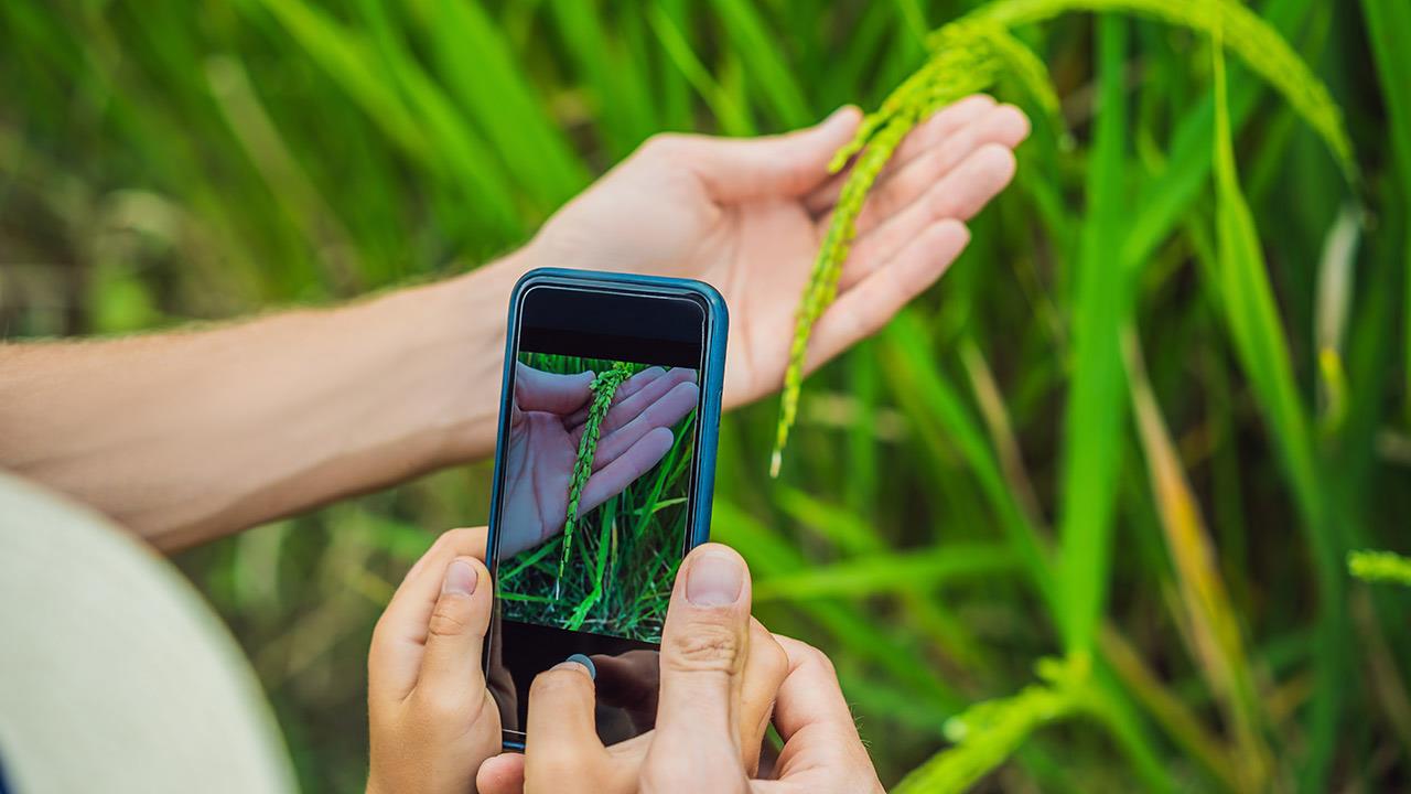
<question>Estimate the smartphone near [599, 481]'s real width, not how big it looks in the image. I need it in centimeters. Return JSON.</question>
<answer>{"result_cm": 6.1}</answer>
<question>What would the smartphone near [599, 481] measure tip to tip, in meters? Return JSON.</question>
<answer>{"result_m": 0.138}</answer>
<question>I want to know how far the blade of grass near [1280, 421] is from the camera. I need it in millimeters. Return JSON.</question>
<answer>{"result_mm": 465}</answer>
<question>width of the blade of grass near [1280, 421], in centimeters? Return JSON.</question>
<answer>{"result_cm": 1.3}</answer>
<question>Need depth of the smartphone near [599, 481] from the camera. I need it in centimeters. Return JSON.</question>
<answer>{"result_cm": 34.1}</answer>
